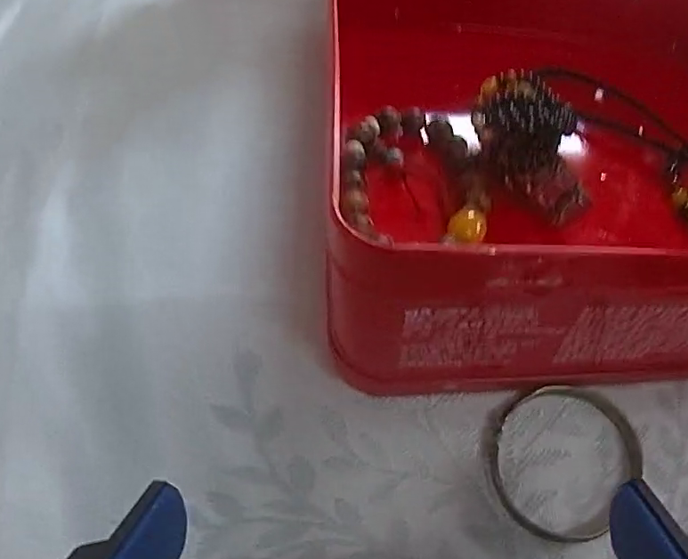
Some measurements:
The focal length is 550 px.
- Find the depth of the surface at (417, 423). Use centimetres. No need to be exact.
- approx. 15 cm
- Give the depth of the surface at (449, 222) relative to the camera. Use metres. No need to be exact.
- approx. 0.19 m
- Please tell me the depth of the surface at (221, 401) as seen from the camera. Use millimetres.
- approx. 158 mm
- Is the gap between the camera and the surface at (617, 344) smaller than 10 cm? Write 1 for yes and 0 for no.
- 0
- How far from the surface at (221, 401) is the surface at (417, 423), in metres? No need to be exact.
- approx. 0.06 m
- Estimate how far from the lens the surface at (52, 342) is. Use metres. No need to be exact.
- approx. 0.17 m
